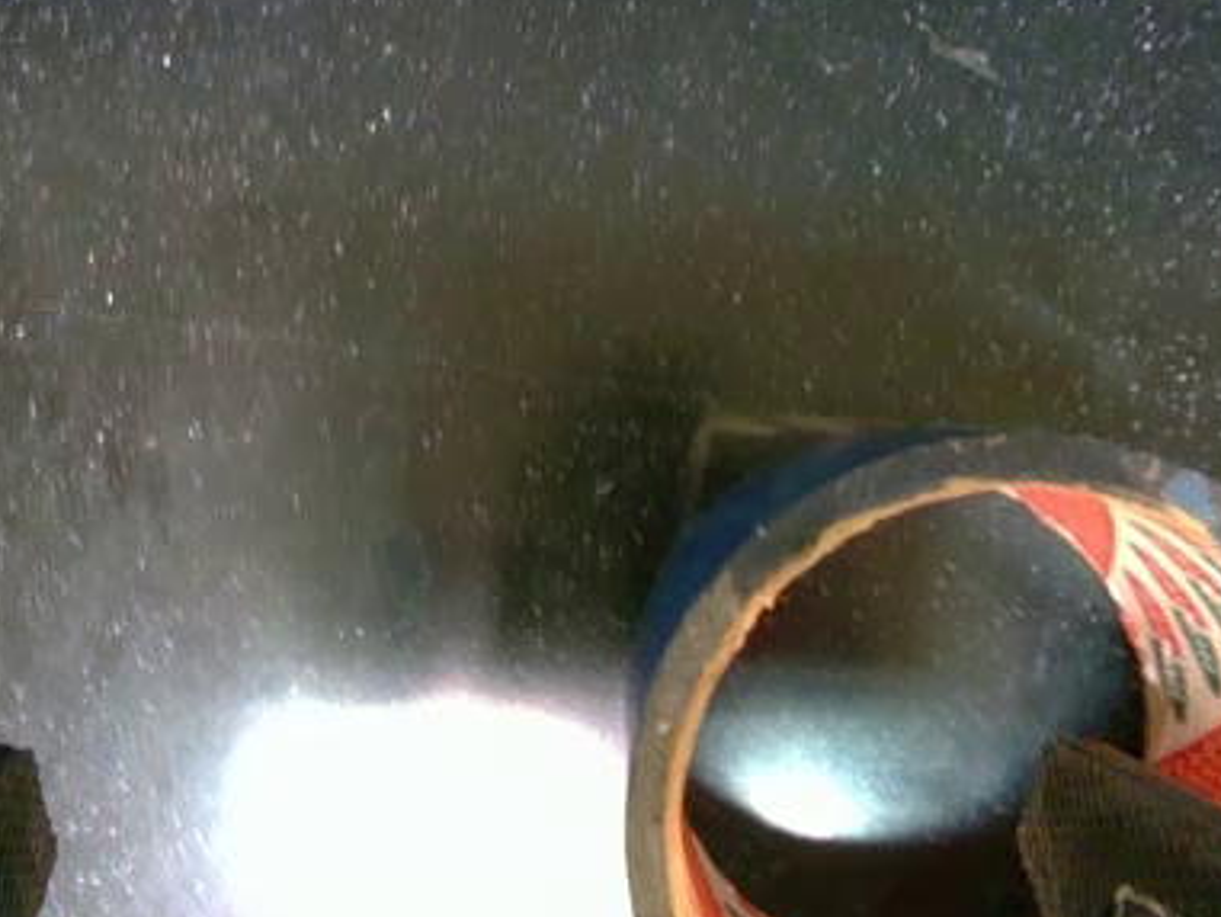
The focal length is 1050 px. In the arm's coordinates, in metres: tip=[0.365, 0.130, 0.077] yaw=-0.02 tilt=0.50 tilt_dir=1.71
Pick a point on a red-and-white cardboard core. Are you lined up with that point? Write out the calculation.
Red-and-white cardboard core: at (713, 601)
Going straight down, the gripper lands at: (584, 633)
Error right in the image ≈ 0.017 m
Error up in the image ≈ 0.013 m
Image right, in the arm's axes = (cos(yaw), sin(yaw)) = (cos(-0.02), sin(-0.02)) = (1.000, -0.020)
Image up, in the arm's axes = (-sin(yaw), cos(yaw)) = (0.020, 1.000)
Move = error right × image right + error up × image up = 0.017 × (1.000, -0.020) + 0.013 × (0.020, 1.000) = (0.017, 0.013) m
Goal = tip + move = (0.365, 0.130) + (0.017, 0.013) = (0.382, 0.143) m
Length of the move = √(0.017² + 0.013²) = 0.021 m
Lined up (within 0.02 m)? 0.021 ≥ 0.02, so no
